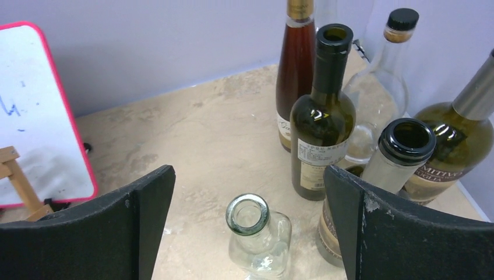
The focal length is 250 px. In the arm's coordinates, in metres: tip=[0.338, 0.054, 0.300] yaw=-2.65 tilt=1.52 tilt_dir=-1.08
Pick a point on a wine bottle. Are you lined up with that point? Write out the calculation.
Wine bottle: pixel (323, 110)
Going straight down, the gripper lands at: (257, 192)
Gap right in the image ≈ 0.066 m
Gap up in the image ≈ 0.106 m
Image right, in the arm's axes = (cos(yaw), sin(yaw)) = (cos(-2.65), sin(-2.65)) = (-0.882, -0.472)
Image up, in the arm's axes = (-sin(yaw), cos(yaw)) = (0.472, -0.882)
Move = gap right · image right + gap up · image up = 0.066 · (-0.882, -0.472) + 0.106 · (0.472, -0.882) = (-0.008, -0.125) m
Target = tip + move = (0.338, 0.054) + (-0.008, -0.125) = (0.330, -0.071) m
Length of the move = √((-0.008)² + (-0.125)²) = 0.125 m
Lined up (within 0.02 m)? 0.125 ≥ 0.02, so no
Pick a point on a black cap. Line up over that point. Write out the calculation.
Black cap: pixel (403, 17)
Going straight down, the gripper lands at: (257, 192)
Gap right in the image ≈ 0.158 m
Gap up in the image ≈ 0.180 m
Image right, in the arm's axes = (cos(yaw), sin(yaw)) = (cos(-2.65), sin(-2.65)) = (-0.882, -0.472)
Image up, in the arm's axes = (-sin(yaw), cos(yaw)) = (0.472, -0.882)
Move = gap right · image right + gap up · image up = 0.158 · (-0.882, -0.472) + 0.180 · (0.472, -0.882) = (-0.054, -0.233) m
Target = tip + move = (0.338, 0.054) + (-0.054, -0.233) = (0.284, -0.179) m
Length of the move = √((-0.054)² + (-0.233)²) = 0.239 m
Already lined up (within 0.02 m)? 0.239 ≥ 0.02, so no
